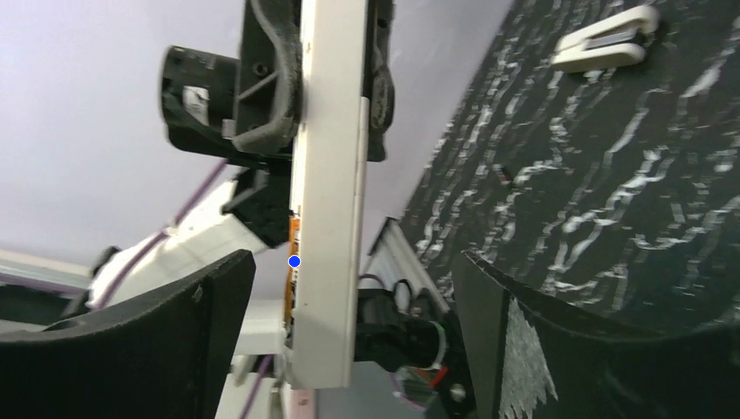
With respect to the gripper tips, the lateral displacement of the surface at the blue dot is 1.8 cm left.
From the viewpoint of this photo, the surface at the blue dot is 12.6 cm away.
